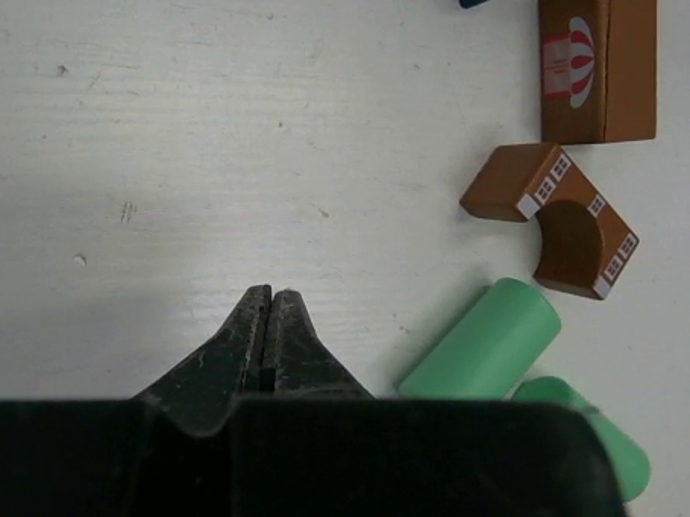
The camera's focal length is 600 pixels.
Operator: How far away does point (237, 196) sit from the point where this was shot in inches? Answer in a sentence.
Robot: Measured from the camera, point (237, 196) is 7.6 in away.
Operator: Under 4.7 in from the camera, point (642, 341)? Return a boolean.
Robot: False
Operator: distance camera the arch
Measure in inches. Answer in a sentence.
Robot: Relative to the camera, the arch sits at a depth of 9.6 in.
